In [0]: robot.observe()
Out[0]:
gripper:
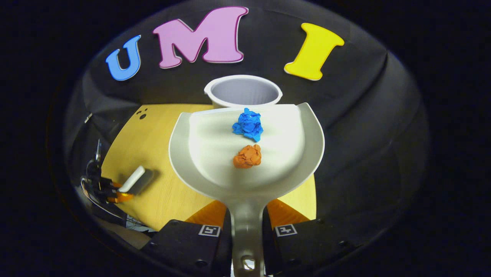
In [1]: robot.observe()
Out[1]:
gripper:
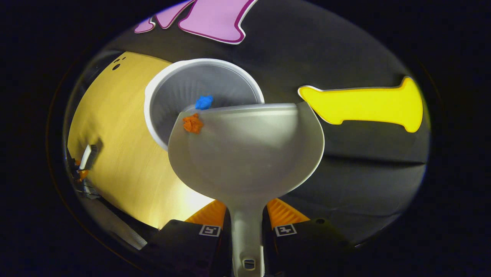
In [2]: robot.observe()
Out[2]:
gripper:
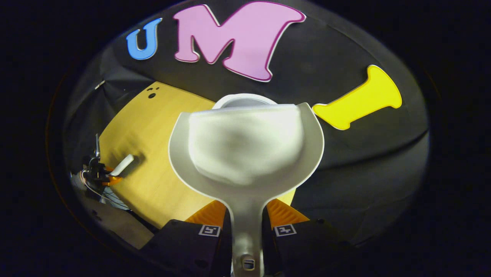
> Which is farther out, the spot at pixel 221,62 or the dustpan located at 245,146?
spot at pixel 221,62
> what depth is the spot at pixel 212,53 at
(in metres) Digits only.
0.263
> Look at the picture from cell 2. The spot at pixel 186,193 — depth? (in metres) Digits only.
0.387
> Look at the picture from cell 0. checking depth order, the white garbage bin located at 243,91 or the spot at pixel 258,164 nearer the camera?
spot at pixel 258,164
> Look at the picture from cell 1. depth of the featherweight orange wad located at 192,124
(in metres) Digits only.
0.183
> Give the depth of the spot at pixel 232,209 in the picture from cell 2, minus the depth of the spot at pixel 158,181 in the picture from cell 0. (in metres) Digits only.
-0.250
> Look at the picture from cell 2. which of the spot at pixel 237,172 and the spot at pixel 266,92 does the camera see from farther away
spot at pixel 266,92
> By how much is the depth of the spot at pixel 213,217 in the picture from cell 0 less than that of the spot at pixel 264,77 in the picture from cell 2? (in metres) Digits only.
0.217
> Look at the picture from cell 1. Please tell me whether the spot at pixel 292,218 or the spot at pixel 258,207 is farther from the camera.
spot at pixel 258,207
